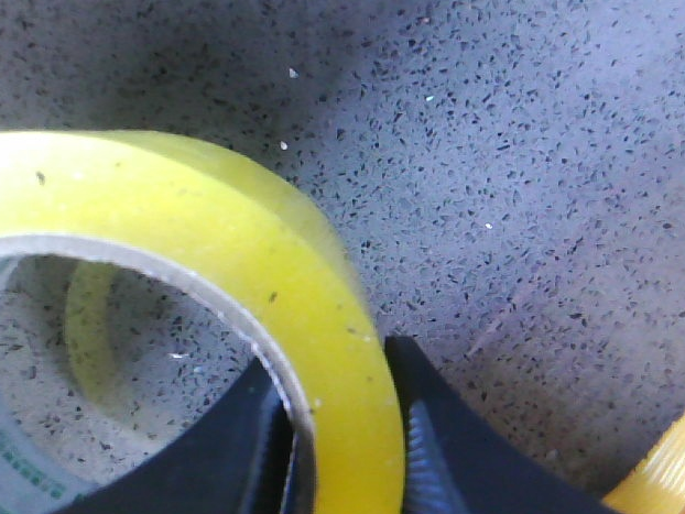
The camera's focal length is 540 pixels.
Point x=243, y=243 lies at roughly 0.075 m from the camera.
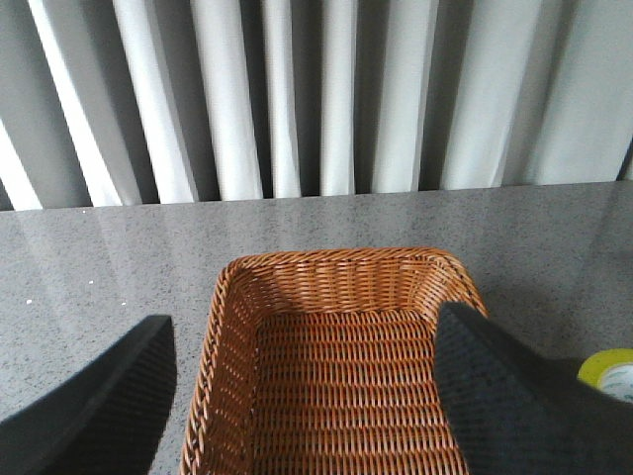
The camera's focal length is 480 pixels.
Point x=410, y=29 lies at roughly 0.577 m from the camera.
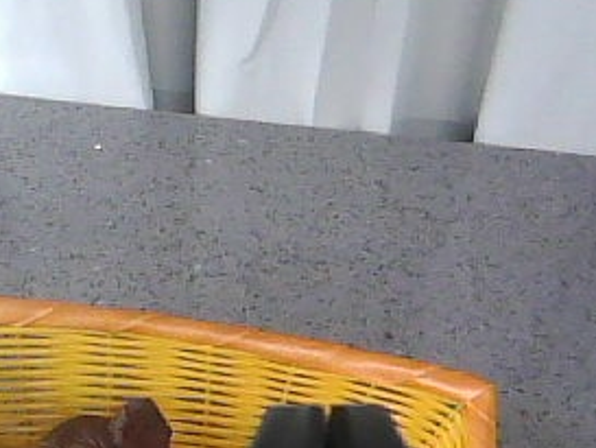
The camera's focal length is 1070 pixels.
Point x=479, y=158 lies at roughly 0.692 m from the camera.
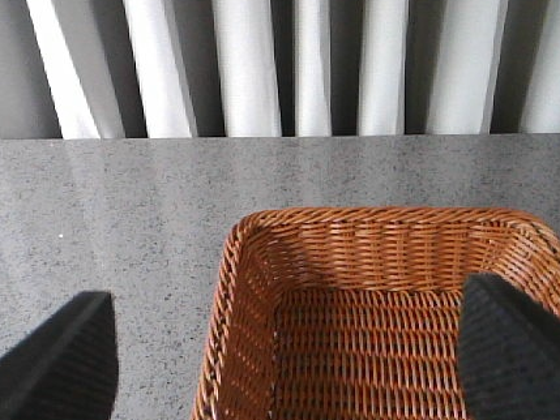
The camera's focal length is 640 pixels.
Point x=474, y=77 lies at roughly 0.653 m from the camera.
